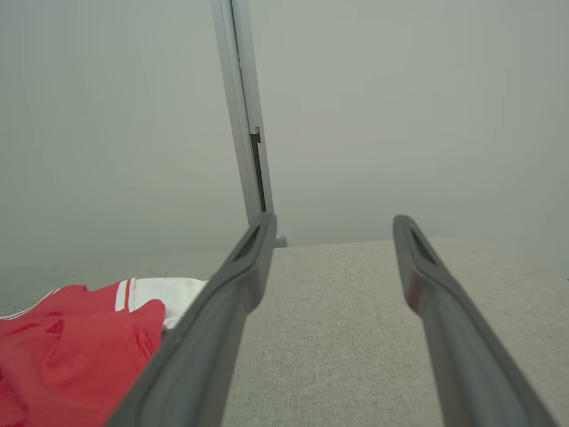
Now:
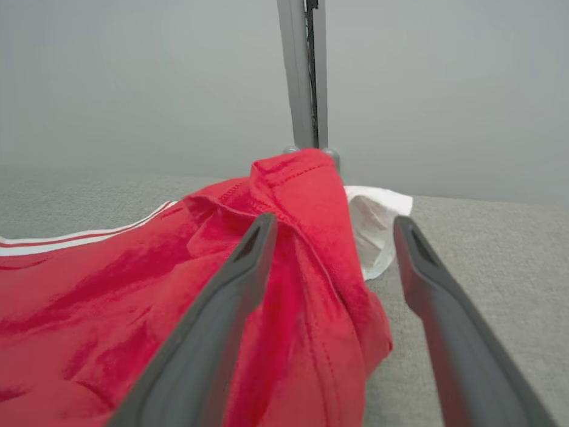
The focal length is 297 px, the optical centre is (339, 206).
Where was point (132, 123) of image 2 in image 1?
[133, 230]
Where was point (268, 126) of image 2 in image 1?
[245, 218]
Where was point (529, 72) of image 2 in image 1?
[414, 159]
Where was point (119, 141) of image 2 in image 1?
[119, 247]
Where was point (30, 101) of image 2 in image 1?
[43, 223]
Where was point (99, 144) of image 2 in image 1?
[100, 252]
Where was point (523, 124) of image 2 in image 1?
[423, 191]
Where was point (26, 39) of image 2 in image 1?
[54, 175]
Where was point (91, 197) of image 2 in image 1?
[129, 264]
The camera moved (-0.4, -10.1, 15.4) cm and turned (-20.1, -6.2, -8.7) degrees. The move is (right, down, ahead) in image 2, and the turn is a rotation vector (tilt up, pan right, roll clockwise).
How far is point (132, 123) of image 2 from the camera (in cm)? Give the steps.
Match in image 1: (133, 230)
Lens distortion: small
With the camera's turn undone = (133, 230) rotated by (20.1, 6.2, 8.7) degrees = (175, 97)
Parallax in x = 175 - 132 = 43 px
Pixels from centre = 175 - 339 = -164 px
Depth = (focal length · move right - pixels from centre · move ahead) / parallax = (297 · (-0.4) - (-164) · 15.4) / 43 = (-118.8 - (-2525.6)) / 43 = 2406.8 / 43 = 56.0 cm
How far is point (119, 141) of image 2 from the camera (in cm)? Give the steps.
Match in image 1: (119, 247)
Lens distortion: small
With the camera's turn undone = (119, 247) rotated by (20.1, 6.2, 8.7) degrees = (164, 112)
Parallax in x = 164 - 119 = 45 px
Pixels from centre = 164 - 339 = -175 px
Depth = (focal length · move right - pixels from centre · move ahead) / parallax = (297 · (-0.4) - (-175) · 15.4) / 45 = (-118.8 - (-2695)) / 45 = 2576.2 / 45 = 57.2 cm
